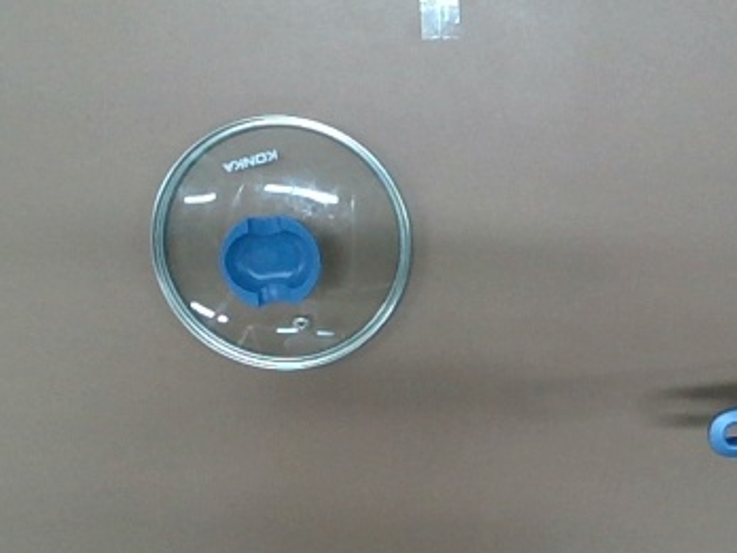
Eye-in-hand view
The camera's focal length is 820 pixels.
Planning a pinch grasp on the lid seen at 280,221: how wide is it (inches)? approximately 6.7 in
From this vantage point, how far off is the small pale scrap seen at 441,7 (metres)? approximately 0.515 m
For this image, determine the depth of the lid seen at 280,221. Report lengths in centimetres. approximately 49.7 cm
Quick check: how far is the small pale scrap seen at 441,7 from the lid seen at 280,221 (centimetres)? approximately 16.8 cm
